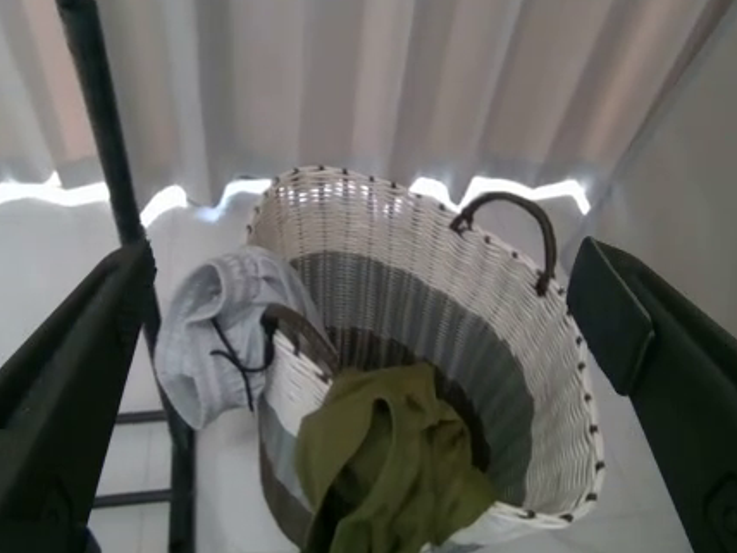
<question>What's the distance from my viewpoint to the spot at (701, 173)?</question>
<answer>I'd estimate 40.8 in.</answer>
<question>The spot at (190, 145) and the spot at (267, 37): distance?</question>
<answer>About 11.5 in, straight-line.</answer>
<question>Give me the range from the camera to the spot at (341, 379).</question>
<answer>About 18.5 in from the camera.</answer>
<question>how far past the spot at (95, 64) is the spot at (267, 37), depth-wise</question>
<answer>Depth difference is 27.1 in.</answer>
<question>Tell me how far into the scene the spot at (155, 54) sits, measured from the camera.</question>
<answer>Its depth is about 42.4 in.</answer>
